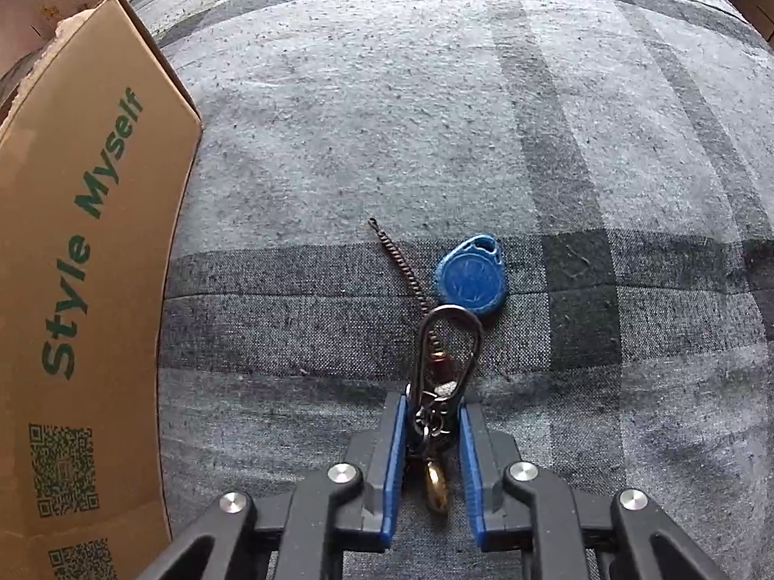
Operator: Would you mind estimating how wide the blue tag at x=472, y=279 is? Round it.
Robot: 3 centimeters
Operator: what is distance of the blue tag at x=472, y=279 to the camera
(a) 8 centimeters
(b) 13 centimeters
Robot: b
